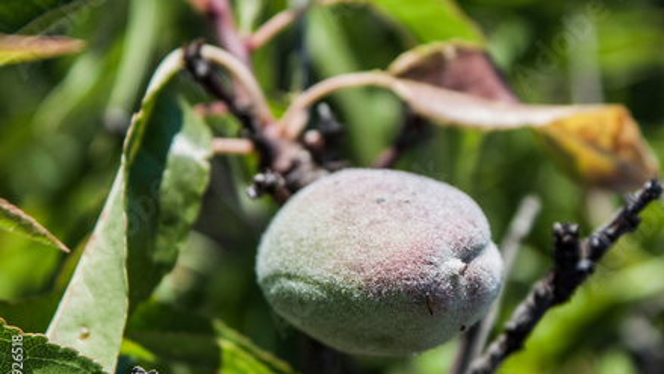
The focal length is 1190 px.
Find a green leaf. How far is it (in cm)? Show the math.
Location: (141, 227)
Endpoints: (83, 352), (177, 61)
Size in pixels = sqrt((177 - 83)**2 + (352 - 61)**2) = 306 px
Actual size ~ 4.5 cm
Distance from the camera = focal length * actual size / size in pixels = 1190 * 4.5 / 306 = 17.5 cm
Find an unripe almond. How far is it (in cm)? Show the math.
Location: (378, 262)
Endpoints: (257, 256), (499, 265)
Size in pixels = sqrt((499 - 257)**2 + (265 - 256)**2) = 242 px
Actual size ~ 3.3 cm
Distance from the camera = focal length * actual size / size in pixels = 1190 * 3.3 / 242 = 16.2 cm
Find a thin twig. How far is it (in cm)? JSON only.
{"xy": [527, 320], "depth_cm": 17.2}
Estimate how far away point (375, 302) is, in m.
0.16
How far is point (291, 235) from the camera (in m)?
0.17
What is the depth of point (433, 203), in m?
0.16
